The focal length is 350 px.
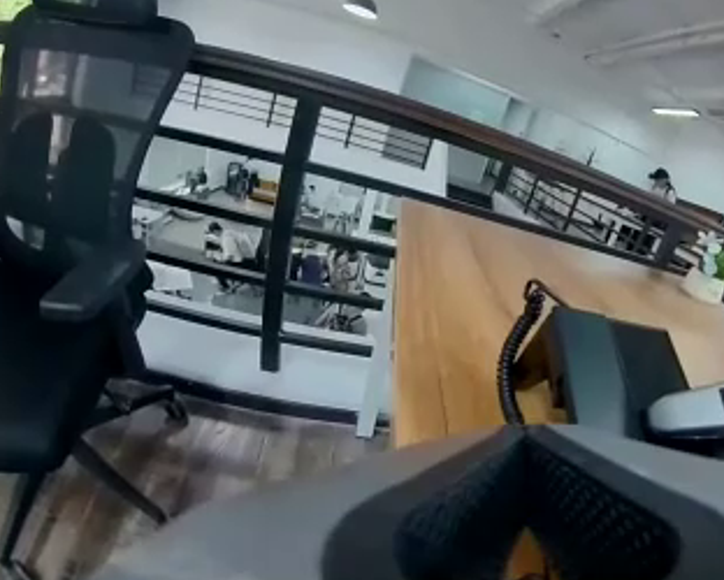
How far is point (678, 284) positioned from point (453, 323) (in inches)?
37.22

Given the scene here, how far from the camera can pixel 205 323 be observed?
1.268m

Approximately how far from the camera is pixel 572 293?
54.9 cm

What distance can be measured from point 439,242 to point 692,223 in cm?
98.4

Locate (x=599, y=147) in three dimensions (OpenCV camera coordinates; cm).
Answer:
(425.2, -269.8, 512.8)

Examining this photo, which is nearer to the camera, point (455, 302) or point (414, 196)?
point (455, 302)

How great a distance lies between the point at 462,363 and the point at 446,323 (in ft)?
0.223

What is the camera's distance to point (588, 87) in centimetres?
481.5

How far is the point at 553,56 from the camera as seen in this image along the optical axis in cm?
477.0

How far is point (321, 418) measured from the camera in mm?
1226

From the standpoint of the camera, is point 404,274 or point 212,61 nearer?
point 404,274

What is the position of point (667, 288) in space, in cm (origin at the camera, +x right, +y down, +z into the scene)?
(81.4, 1.9, 71.5)

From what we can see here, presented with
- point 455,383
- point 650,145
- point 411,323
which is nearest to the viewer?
point 455,383

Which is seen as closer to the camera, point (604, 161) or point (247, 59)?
point (247, 59)

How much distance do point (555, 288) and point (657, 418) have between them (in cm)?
42.5

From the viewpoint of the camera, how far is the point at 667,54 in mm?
3147

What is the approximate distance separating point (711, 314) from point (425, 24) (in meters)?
6.262

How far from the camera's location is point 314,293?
114.9cm

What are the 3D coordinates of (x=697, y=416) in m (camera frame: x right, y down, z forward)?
(0.193, 0.088, 0.145)

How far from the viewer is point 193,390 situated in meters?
1.211

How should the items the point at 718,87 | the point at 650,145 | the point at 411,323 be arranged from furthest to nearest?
1. the point at 650,145
2. the point at 718,87
3. the point at 411,323

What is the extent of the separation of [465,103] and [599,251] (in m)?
5.907

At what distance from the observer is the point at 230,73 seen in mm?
849
